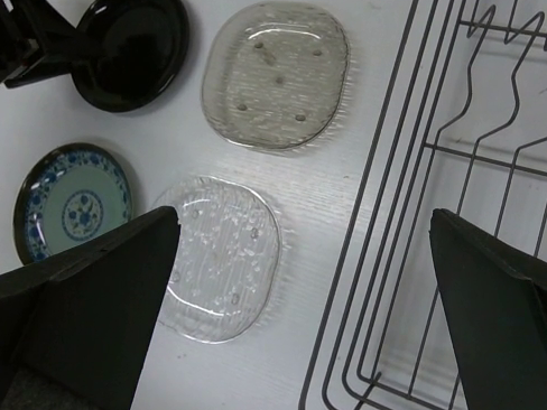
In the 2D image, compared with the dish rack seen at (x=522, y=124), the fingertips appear lower.
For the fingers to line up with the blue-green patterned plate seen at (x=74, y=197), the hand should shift 26 cm to the left.
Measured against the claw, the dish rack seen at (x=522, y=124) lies right.
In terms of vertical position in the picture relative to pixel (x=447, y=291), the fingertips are further up.
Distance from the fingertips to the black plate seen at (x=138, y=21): 43 cm.
